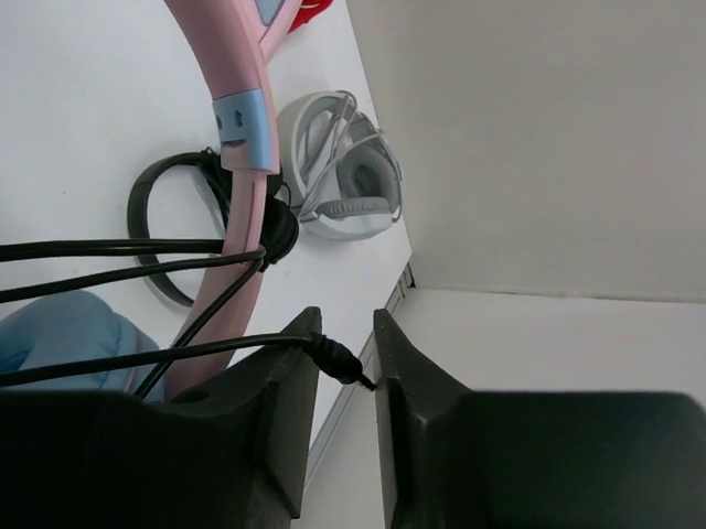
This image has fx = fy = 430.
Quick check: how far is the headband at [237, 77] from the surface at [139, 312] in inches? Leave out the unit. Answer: 12.7
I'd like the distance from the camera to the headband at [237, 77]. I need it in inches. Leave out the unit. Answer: 4.5
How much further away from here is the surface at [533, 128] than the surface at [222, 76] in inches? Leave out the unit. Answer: 21.5
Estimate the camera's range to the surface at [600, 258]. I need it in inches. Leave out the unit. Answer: 29.5
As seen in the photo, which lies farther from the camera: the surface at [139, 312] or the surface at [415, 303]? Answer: surface at [415, 303]
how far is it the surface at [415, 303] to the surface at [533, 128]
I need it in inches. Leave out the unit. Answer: 17.1
